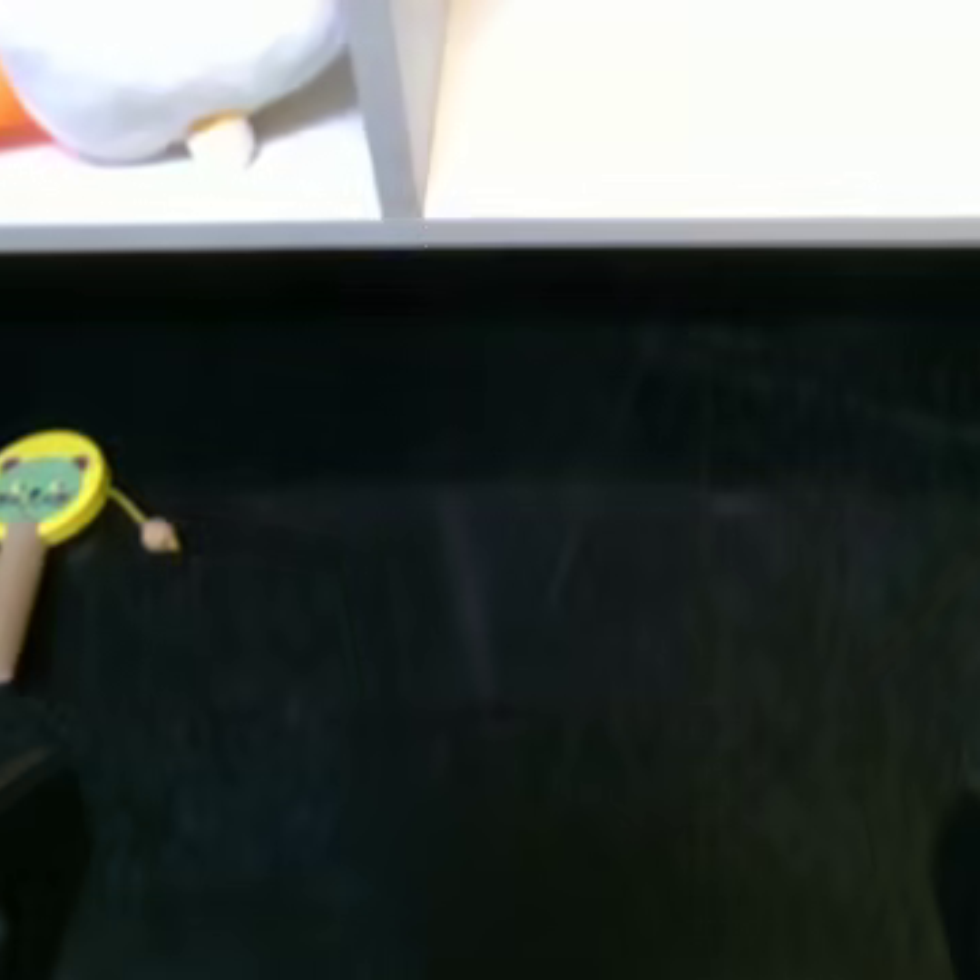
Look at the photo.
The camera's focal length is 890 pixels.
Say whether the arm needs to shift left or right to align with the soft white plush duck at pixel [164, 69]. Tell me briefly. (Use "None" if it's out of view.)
Left for the soft white plush duck at pixel [164, 69].
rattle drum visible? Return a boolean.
True
